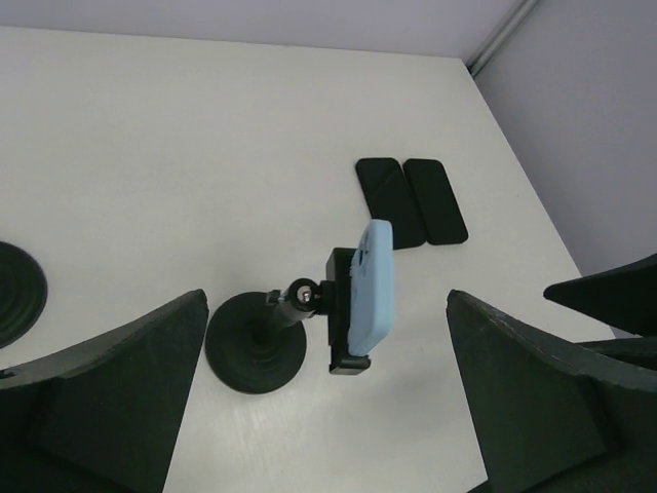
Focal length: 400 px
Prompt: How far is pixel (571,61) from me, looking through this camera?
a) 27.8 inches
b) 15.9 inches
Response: a)

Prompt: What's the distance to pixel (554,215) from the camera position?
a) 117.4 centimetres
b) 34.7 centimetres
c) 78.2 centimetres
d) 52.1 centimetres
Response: c)

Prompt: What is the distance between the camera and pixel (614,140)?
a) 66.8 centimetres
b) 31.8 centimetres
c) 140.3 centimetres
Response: a)

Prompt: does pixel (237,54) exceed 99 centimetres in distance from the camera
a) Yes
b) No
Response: b)

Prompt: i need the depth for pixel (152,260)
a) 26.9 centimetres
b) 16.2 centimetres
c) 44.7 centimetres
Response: c)

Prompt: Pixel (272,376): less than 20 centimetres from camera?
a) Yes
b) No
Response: b)

